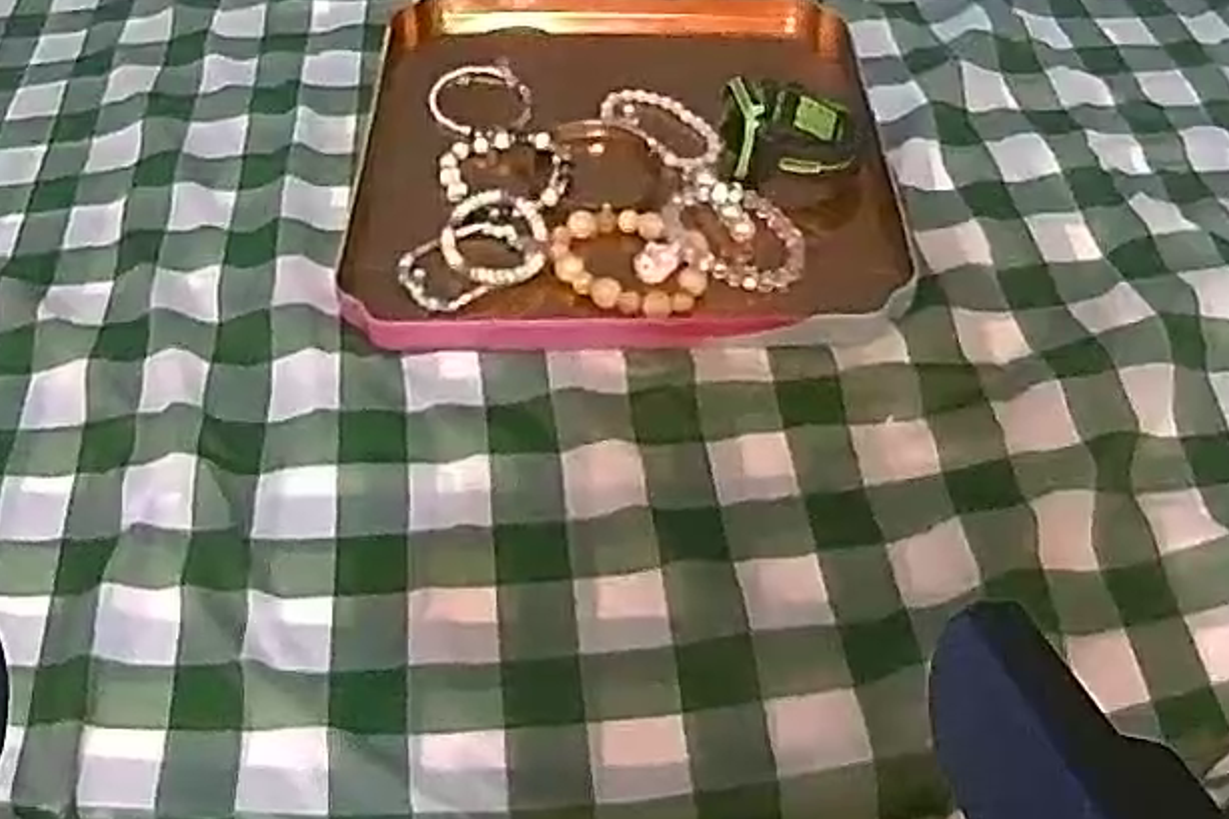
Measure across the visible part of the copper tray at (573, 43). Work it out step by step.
Actual size ~ 25.9 cm
Edge pixels: (359, 170), (881, 163)
Size in the image = sqrt((881 - 359)**2 + (170 - 163)**2) = 522 px
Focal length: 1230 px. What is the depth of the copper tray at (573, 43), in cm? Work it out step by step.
Depth = focal length * actual size / size in the image = 1230 * 25.9 / 522 = 61.0 cm
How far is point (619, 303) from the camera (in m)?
0.521
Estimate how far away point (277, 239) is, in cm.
57.1
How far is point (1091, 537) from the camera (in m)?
0.414
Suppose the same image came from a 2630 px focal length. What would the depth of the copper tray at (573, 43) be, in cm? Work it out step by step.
Depth = focal length * actual size / size in the image = 2630 * 25.9 / 522 = 130.5 cm
